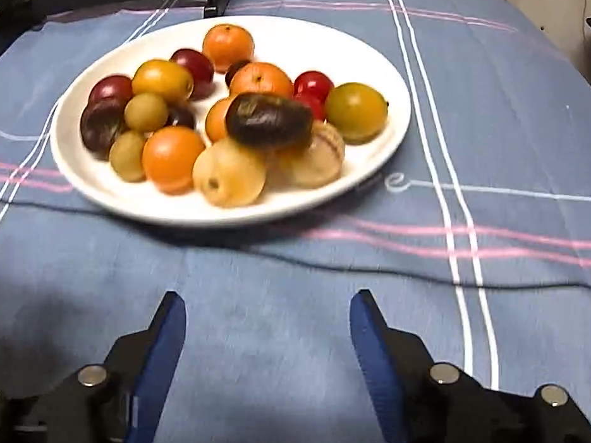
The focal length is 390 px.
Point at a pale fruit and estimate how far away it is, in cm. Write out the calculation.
Location: (228, 175)
Opposite edges: (197, 158), (261, 192)
Apparent span = √((261 − 197)² + (192 − 158)²) = 72 px
Physical span ≈ 3.9 cm
Distance from the camera = focal length × physical span / apparent span = 390 × 3.9 / 72 = 21.1 cm
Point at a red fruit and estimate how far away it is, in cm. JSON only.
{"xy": [200, 67], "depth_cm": 27.6}
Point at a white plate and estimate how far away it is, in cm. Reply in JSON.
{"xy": [298, 47], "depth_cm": 32.9}
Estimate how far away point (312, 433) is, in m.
0.139
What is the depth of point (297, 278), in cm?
18.8
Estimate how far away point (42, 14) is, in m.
0.463
